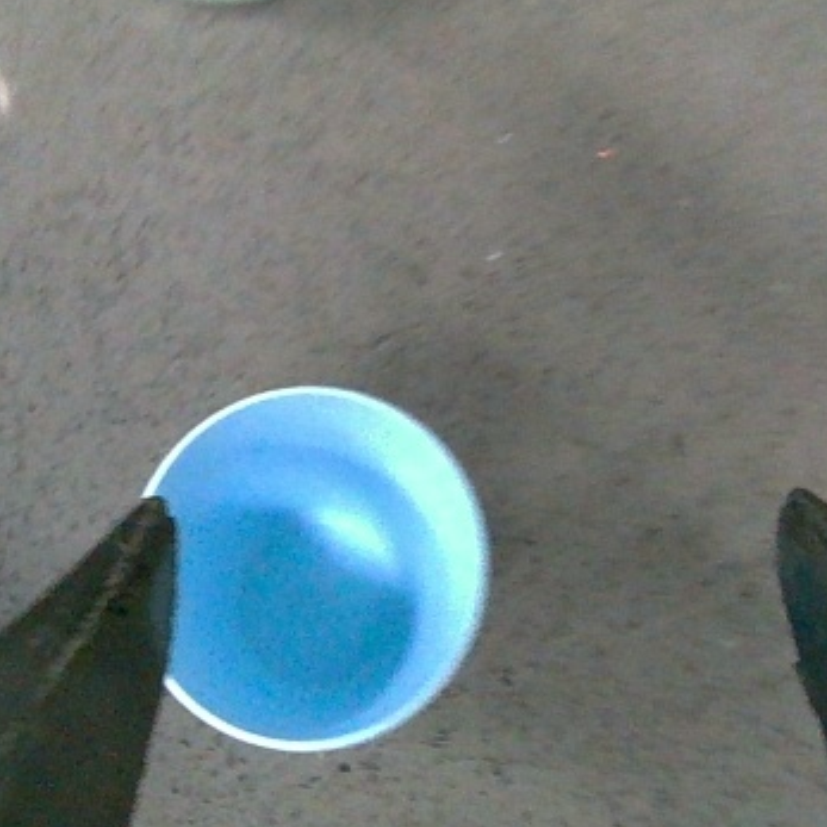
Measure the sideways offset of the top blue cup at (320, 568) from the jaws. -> left 32 mm
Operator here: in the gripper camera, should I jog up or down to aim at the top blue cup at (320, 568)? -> down
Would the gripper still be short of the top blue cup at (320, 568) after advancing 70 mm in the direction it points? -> yes
